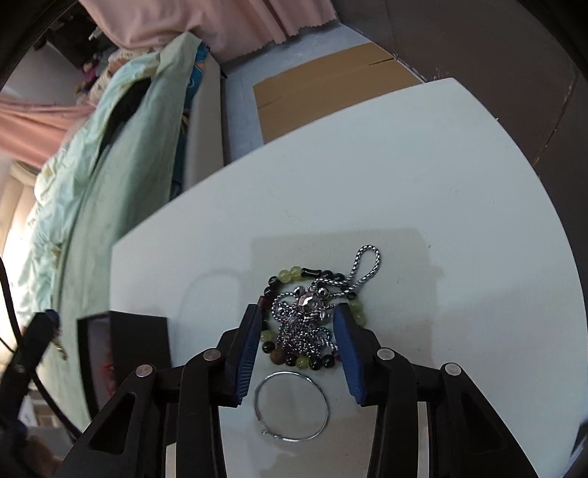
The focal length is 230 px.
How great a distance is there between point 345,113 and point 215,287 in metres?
0.168

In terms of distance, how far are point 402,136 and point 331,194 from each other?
0.220 ft

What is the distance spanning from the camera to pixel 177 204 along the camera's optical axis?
21.2cm

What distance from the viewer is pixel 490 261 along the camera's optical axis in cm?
9.5

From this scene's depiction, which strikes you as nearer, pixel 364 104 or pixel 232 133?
pixel 364 104

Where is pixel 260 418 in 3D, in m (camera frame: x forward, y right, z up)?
(0.119, -0.023, -0.118)

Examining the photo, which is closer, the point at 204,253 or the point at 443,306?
the point at 443,306

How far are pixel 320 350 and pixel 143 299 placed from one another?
18.6 centimetres

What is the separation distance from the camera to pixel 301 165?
0.164 m

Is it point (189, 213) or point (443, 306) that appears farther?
point (189, 213)

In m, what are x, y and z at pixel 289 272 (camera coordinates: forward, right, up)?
(0.139, -0.003, -0.020)

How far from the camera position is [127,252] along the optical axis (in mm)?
231

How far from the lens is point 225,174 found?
0.194m

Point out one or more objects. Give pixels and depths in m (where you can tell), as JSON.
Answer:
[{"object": "thin silver hoop", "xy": [293, 405]}, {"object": "silver chain", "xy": [310, 316]}, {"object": "white table", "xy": [404, 180], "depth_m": 0.130}]

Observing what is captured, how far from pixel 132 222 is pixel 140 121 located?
0.295m

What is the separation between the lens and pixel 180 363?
156 millimetres

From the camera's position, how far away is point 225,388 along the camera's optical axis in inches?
2.47

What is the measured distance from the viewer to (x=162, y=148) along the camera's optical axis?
1.435 feet
